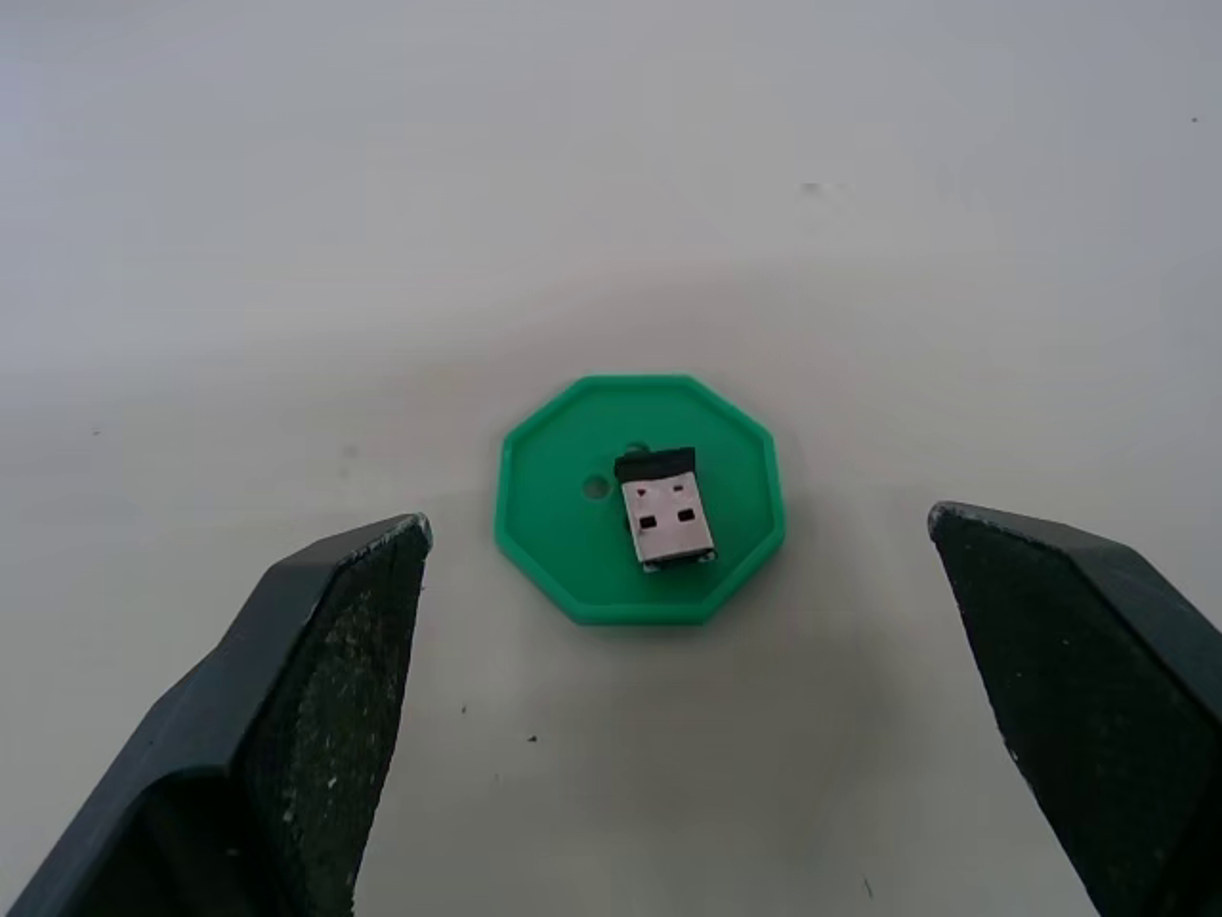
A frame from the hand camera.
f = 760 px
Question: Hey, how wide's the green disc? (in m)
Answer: 0.046

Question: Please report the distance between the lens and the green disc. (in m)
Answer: 0.121

